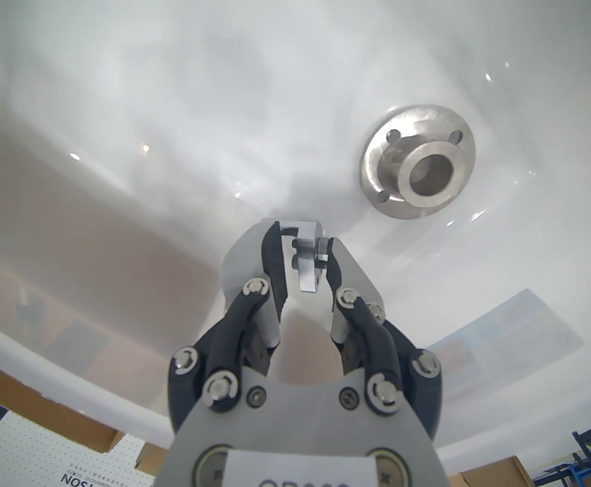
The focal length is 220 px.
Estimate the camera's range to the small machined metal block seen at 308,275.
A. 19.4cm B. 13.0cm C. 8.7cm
B. 13.0cm
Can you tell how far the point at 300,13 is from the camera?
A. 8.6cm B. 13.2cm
A. 8.6cm
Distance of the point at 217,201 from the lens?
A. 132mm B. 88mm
A. 132mm
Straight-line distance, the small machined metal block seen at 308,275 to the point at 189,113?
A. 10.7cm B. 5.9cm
A. 10.7cm
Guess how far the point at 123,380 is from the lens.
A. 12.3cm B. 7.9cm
B. 7.9cm
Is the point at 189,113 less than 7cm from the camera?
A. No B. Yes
A. No
